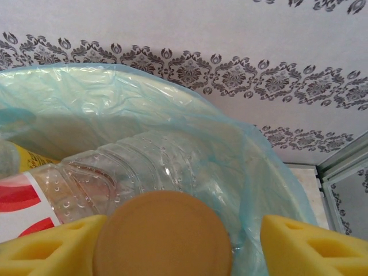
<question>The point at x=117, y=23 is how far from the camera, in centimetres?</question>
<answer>24 centimetres</answer>
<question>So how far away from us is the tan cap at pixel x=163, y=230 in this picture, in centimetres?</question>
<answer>8 centimetres</answer>
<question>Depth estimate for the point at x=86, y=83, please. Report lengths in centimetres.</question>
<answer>16 centimetres</answer>
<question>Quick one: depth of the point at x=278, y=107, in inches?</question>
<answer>14 inches</answer>
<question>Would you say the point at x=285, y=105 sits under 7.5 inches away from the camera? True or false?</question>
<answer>False</answer>
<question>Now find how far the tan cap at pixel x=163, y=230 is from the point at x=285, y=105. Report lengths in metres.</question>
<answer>0.32 metres</answer>
